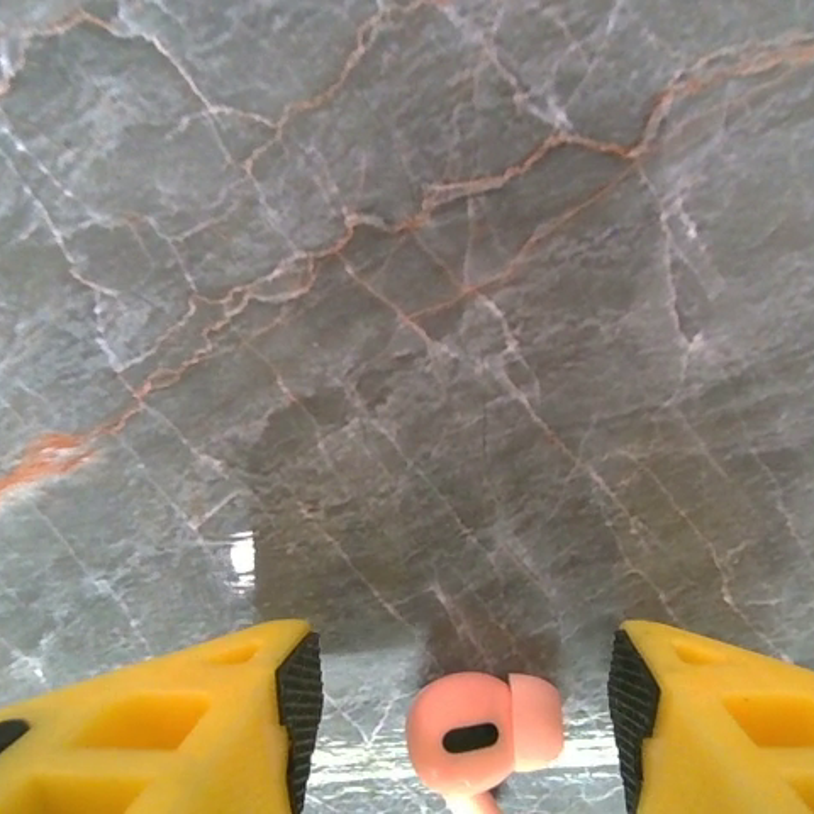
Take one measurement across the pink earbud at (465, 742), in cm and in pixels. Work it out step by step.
True span: about 2.1 cm
Edges: (407, 742), (562, 742)
Span in pixels = 562 - 407 = 155 px
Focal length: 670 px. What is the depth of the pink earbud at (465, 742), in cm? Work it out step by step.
Distance from the camera = focal length * true span / span in pixels = 670 * 2.1 / 155 = 9.1 cm
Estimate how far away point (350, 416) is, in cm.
8.6
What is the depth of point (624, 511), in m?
0.087
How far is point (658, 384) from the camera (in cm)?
8.1
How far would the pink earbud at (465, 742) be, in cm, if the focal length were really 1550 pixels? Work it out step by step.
Distance from the camera = focal length * true span / span in pixels = 1550 * 2.1 / 155 = 21.0 cm
